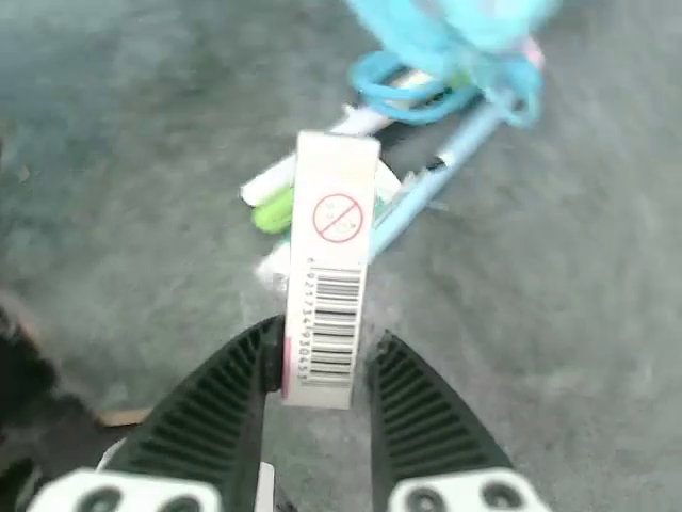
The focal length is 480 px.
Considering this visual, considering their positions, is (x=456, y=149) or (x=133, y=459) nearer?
(x=133, y=459)

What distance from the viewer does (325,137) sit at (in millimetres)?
96

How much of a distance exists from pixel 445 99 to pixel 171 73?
129mm

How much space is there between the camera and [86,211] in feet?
0.74

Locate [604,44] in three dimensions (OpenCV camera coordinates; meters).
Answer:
(0.129, -0.108, 0.245)

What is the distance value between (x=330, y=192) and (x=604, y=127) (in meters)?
0.21

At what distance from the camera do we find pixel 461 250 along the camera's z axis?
250mm

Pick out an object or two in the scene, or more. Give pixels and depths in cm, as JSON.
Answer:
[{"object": "white eraser", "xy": [333, 268], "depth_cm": 10.5}, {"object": "pale blue pen", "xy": [448, 172], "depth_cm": 23.9}]

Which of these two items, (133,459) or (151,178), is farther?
(151,178)

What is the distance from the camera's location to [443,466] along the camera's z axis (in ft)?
0.28

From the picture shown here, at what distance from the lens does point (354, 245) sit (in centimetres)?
10.3

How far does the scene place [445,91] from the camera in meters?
0.23

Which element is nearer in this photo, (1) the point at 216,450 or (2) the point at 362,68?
(1) the point at 216,450

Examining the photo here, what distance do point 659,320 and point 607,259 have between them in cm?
5.0

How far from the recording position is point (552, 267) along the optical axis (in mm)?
258

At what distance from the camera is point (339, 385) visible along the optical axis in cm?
11.6

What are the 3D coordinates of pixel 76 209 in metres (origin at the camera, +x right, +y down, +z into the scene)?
(-0.129, -0.022, 0.226)

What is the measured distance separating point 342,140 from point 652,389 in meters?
0.27
